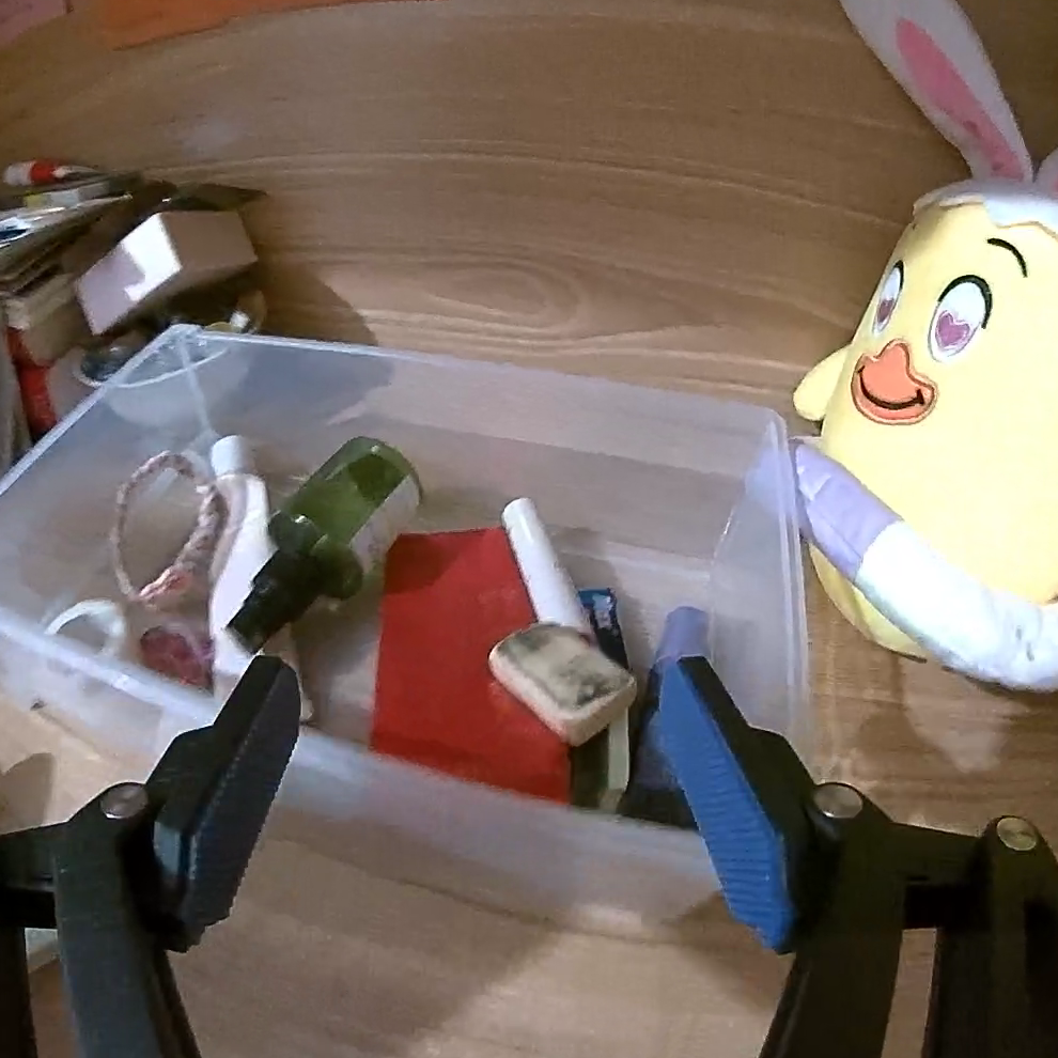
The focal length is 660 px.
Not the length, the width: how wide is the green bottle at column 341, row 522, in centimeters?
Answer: I'd put it at 4.1 cm.
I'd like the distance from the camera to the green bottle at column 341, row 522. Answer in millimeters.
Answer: I'd estimate 232 mm.
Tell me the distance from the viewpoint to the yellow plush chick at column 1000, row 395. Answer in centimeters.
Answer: The camera is 14.4 cm from the yellow plush chick at column 1000, row 395.
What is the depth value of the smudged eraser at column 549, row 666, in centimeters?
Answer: Estimated at 18.5 cm.
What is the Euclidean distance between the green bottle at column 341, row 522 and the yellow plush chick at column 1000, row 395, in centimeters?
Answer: About 22.1 cm, straight-line.
